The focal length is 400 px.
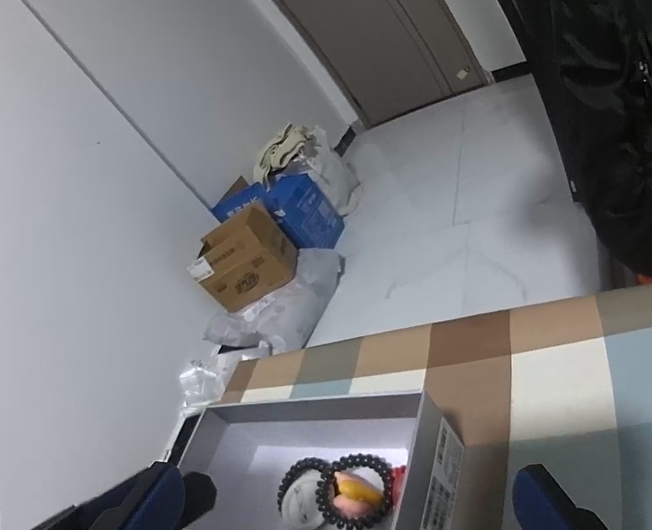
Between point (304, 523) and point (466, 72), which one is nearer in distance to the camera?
point (304, 523)

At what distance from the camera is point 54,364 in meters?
0.823

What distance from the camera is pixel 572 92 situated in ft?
0.923

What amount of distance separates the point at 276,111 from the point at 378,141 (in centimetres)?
60.9

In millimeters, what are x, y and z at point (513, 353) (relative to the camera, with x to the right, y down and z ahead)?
(121, 53, 230)

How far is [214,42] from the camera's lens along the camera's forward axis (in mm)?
1644

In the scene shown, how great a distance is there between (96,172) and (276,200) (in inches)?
23.58

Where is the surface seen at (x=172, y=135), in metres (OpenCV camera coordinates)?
(-0.558, -0.499, 1.331)

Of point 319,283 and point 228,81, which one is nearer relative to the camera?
point 319,283

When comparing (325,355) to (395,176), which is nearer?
(325,355)

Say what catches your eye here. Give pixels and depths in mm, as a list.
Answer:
- grey open box (237, 419): 274 mm
- checked table (629, 419): 149 mm
- white round badge (298, 506): 218 mm

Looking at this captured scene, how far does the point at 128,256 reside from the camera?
1.085 meters

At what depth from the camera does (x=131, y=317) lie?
104.0 centimetres

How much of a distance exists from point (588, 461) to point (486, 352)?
106 mm

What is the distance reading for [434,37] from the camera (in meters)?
1.957

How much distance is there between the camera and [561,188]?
3.248 ft

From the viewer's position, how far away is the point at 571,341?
0.209 metres

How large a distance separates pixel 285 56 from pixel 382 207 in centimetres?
128.7
